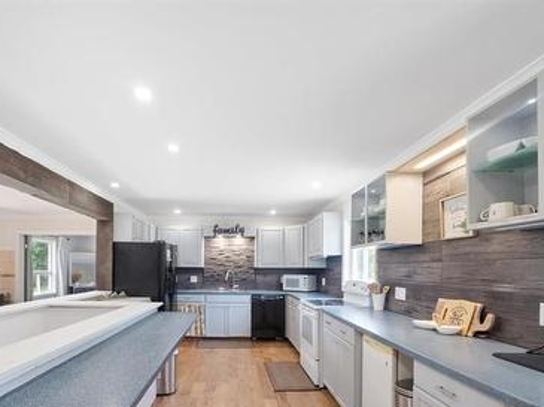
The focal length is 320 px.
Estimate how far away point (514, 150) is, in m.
1.654
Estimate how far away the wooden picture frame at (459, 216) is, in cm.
231.8
